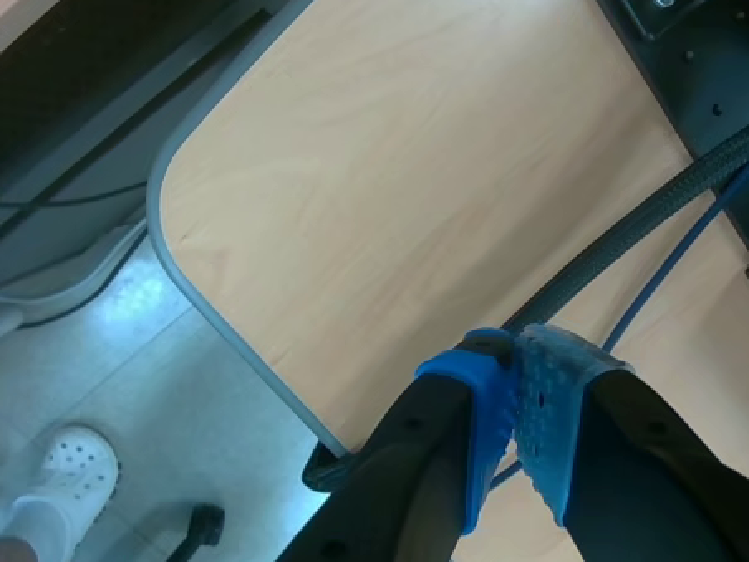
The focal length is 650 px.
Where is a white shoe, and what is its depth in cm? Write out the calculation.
Location: (80, 466)
Opposite edges: (28, 493), (89, 527)
Size in the image = sqrt((89 - 28)^2 + (527 - 493)^2) = 70 px
Physical size: about 10.0 cm
Distance from the camera = focal length * physical size / size in the image = 650 * 10.0 / 70 = 92.9 cm
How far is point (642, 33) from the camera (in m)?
0.30
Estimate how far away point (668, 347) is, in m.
0.36
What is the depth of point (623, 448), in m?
0.09
